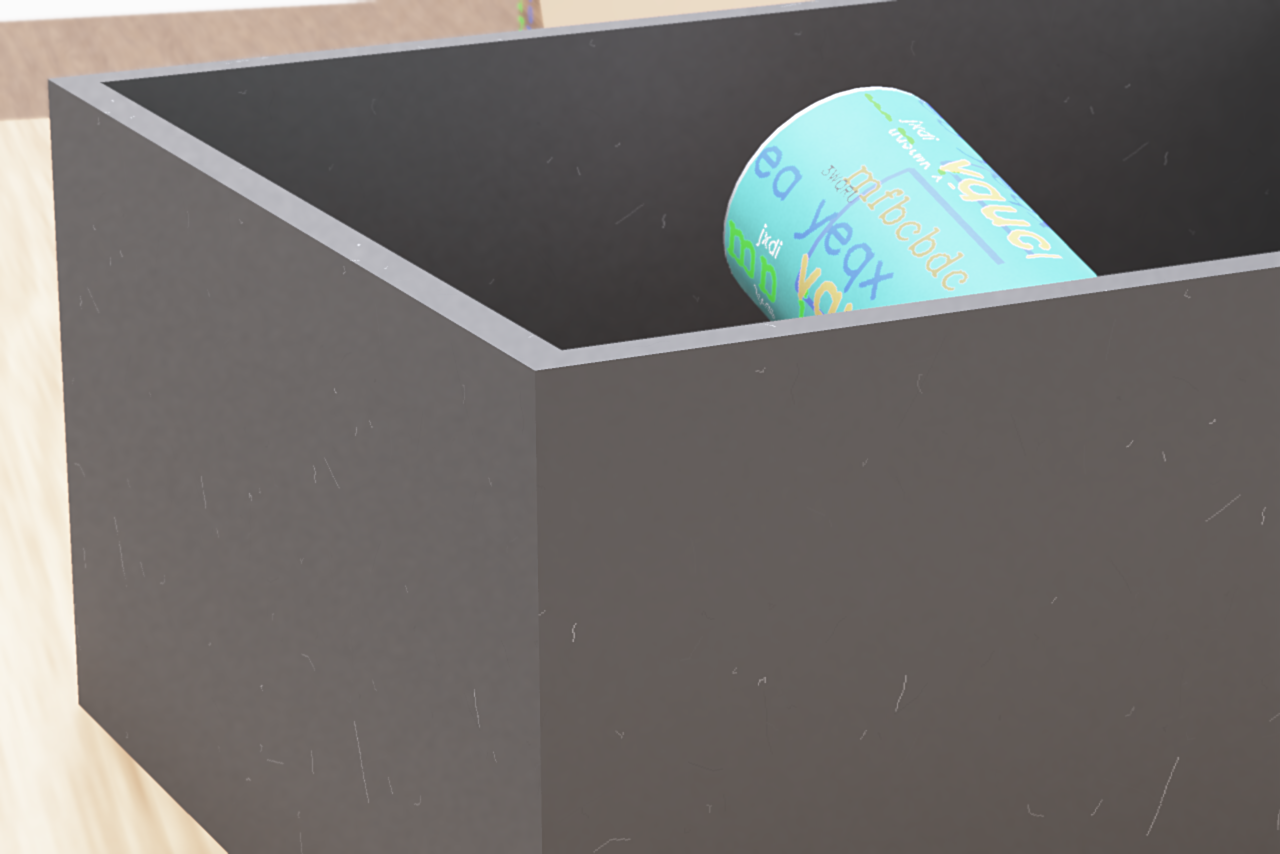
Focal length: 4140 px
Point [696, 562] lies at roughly 822 mm from the camera.
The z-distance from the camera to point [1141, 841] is 889 mm.
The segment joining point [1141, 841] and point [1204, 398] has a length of 98 mm.
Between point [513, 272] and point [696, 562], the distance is 304 mm.
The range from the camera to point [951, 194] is 996 mm.
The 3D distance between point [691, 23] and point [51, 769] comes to 263 mm.
